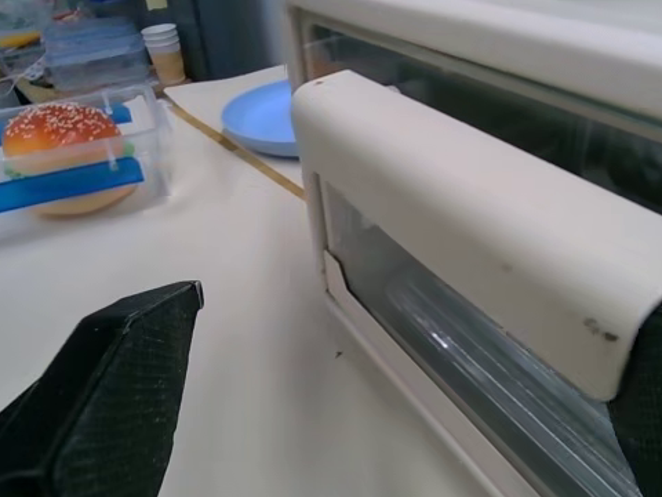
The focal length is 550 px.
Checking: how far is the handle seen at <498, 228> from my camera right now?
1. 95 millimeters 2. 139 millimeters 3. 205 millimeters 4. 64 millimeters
1
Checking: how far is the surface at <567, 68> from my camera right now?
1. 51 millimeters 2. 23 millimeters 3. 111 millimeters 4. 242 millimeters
3
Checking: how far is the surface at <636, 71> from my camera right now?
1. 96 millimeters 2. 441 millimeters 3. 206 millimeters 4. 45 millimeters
1
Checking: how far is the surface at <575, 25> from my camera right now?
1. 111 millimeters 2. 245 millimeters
1
